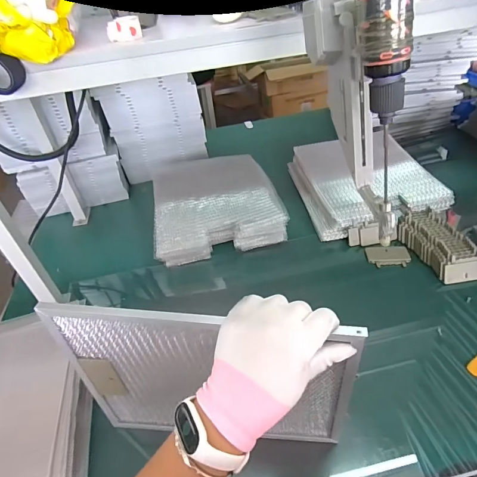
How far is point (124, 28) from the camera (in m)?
0.474
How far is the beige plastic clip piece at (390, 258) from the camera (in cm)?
74.5
